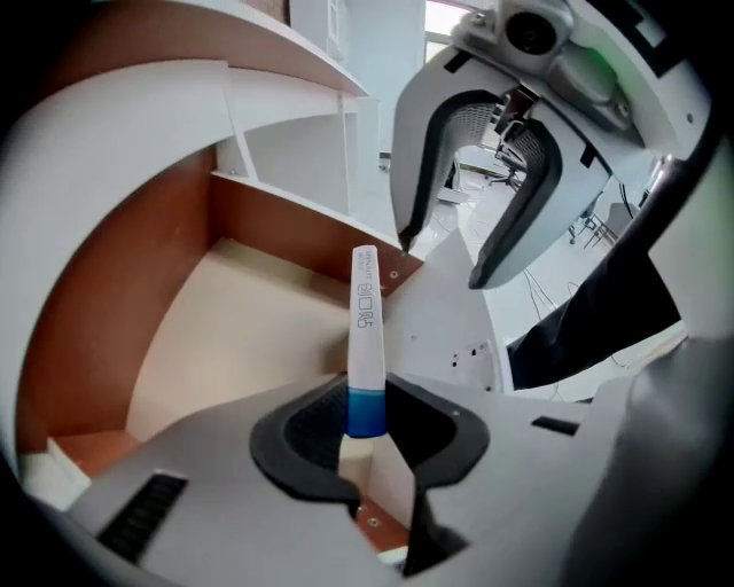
The real-world distance between the spot at pixel 287,225 and the spot at pixel 281,228 is approximately 11 millimeters.
The spot at pixel 384,396 and the spot at pixel 379,415 sit about 13 millimeters from each other.
The range from the camera to the spot at pixel 313,251 is 226 millimeters.
The straight-line distance between the spot at pixel 366,409 and the spot at pixel 524,265 is 123 millimeters.
Checking the spot at pixel 281,228 against the spot at pixel 524,265, the one with less depth is the spot at pixel 524,265.
Comparing the spot at pixel 379,415 and the spot at pixel 287,225, the more distant object is the spot at pixel 287,225.
The range from the camera to the spot at pixel 384,396 is 98 millimeters.
